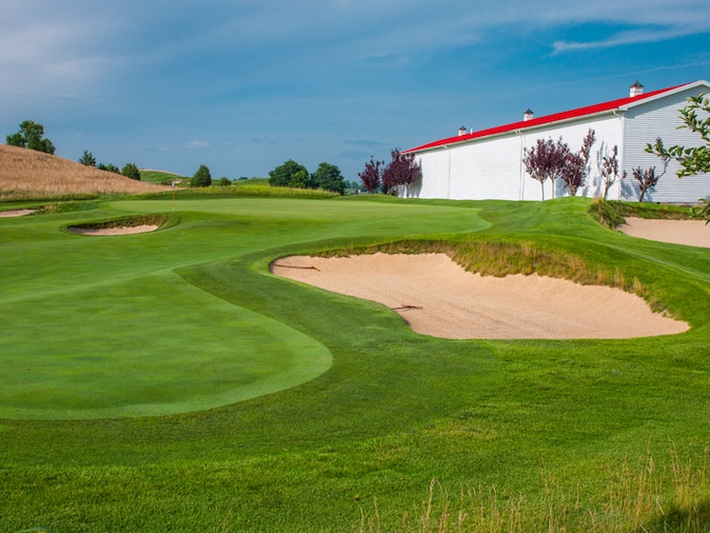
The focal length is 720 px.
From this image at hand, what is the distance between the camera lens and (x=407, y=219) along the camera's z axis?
27.2 meters

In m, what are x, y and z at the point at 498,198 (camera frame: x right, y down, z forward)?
(10.25, -4.87, 51.72)

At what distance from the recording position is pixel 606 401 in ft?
25.9

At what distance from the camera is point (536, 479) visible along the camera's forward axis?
559 centimetres

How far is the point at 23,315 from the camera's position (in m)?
11.7

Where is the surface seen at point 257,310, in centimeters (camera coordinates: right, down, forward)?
(-177, 79, 1297)

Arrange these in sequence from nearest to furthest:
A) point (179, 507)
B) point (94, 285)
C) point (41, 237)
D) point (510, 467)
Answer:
point (179, 507)
point (510, 467)
point (94, 285)
point (41, 237)

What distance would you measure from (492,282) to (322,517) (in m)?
14.3

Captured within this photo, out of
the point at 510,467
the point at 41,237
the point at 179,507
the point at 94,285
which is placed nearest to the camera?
the point at 179,507

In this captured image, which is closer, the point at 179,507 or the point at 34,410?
the point at 179,507

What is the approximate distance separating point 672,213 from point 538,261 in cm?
1334

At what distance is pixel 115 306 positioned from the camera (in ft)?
41.5

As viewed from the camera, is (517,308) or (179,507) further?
(517,308)

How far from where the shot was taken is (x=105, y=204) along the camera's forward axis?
39716mm

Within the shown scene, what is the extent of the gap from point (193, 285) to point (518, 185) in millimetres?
37461

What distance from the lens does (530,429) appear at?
685cm

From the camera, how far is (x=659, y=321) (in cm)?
1426

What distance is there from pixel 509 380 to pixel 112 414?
452cm

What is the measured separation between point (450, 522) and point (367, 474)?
42.5 inches

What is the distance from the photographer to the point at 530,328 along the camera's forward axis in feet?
46.5

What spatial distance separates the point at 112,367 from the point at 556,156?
39.1m

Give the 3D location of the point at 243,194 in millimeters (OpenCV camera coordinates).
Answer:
(-8178, -5307, 52340)

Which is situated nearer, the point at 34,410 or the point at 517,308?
the point at 34,410
